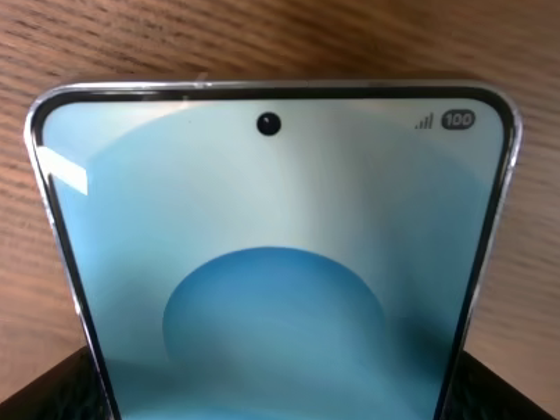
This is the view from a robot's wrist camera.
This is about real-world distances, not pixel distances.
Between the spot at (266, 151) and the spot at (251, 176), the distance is 0.4cm.
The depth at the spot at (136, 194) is 6.9cm.
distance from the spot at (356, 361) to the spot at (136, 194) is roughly 5.0cm
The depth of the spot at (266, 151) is 6.7cm.
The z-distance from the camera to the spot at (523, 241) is 9.7cm.
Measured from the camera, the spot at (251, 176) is 6.8cm away.
